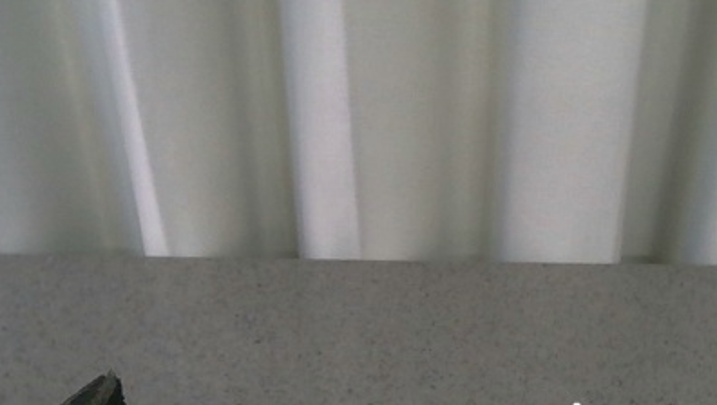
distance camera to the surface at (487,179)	0.638 m
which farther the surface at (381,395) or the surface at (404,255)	the surface at (404,255)
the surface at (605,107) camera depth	0.556 m
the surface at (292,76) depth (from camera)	0.577 m
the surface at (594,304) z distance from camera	0.569 m
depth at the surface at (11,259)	0.662 m
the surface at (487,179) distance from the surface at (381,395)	0.222 m
